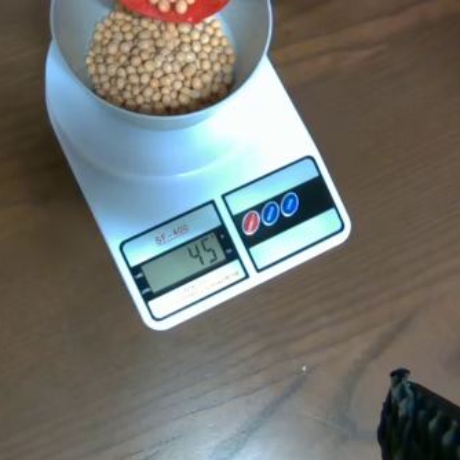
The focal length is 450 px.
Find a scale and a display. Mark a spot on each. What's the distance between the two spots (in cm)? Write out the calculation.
Scale: at (214, 199), depth ≈ 28.9 cm
Display: at (197, 255), depth ≈ 28.7 cm
Gap across the image ≈ 3.8 cm
Depth gap = 28.9 − 28.7 = 0.2 cm
Straight-line distance = √(gap across the image² + depth gap²) = √(3.8² + 0.2²) = 3.8 cm
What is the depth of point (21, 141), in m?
0.311
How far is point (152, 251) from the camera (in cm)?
28.3
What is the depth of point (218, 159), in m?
0.282
